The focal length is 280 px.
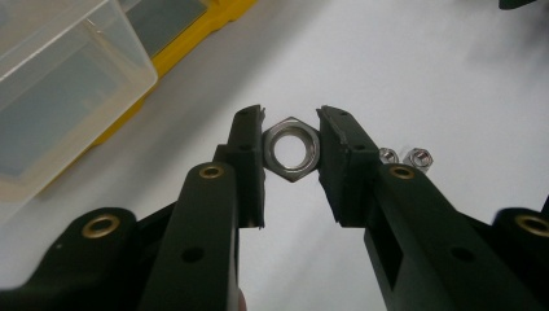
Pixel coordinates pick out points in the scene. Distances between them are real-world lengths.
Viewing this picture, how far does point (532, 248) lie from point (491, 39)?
36.1 centimetres

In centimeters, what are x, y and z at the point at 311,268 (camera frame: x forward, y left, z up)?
(23.4, -3.1, -9.5)

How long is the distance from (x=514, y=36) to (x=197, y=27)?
0.36m

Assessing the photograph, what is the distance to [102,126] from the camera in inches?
9.70

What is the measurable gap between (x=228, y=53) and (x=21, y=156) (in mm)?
204

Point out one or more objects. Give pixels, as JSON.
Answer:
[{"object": "steel hex nut", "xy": [295, 149]}]

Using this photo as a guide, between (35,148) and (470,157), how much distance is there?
1.267ft

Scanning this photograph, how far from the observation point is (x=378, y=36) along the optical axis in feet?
1.04

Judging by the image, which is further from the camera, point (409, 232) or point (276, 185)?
point (276, 185)

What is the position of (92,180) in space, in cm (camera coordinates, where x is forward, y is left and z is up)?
(25.3, 16.5, -2.3)

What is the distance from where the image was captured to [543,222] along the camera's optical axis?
6.6 cm

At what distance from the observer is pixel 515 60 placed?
313mm

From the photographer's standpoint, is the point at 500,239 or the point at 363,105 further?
the point at 363,105

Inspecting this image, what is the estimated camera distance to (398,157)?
269 millimetres

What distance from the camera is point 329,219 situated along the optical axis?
9.78 inches

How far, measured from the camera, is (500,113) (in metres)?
0.29

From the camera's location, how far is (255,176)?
8.8 centimetres

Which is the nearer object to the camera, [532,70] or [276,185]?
[276,185]
